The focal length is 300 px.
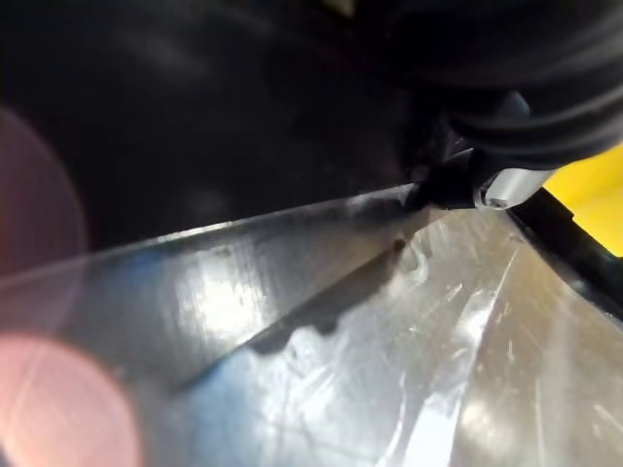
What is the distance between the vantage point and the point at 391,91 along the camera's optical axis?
0.282ft

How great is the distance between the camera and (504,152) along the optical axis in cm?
7.5

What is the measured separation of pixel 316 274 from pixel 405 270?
3.9 cm

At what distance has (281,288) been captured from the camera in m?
0.07

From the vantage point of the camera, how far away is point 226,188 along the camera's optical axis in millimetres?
67

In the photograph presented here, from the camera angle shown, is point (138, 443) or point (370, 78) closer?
point (138, 443)

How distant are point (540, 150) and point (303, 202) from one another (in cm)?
5.7

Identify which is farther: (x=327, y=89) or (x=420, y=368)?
(x=420, y=368)

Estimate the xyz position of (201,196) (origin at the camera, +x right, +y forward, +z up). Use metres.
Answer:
(-0.024, 0.063, 0.011)

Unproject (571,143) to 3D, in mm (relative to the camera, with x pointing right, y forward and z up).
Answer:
(54, 64, 23)

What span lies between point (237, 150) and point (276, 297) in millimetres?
34

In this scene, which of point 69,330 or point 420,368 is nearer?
point 69,330

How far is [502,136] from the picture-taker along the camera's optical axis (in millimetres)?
70

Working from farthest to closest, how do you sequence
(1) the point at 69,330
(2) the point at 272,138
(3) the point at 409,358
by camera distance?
(3) the point at 409,358 → (2) the point at 272,138 → (1) the point at 69,330

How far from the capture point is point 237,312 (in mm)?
66

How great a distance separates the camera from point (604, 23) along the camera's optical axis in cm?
4.8

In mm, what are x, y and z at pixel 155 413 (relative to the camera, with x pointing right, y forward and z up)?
(-29, 54, -29)

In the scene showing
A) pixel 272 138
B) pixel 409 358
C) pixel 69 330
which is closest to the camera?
pixel 69 330

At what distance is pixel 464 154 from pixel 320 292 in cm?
7.3

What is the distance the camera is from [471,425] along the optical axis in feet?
0.32

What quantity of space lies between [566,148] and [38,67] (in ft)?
0.32

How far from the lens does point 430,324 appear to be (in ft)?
0.35
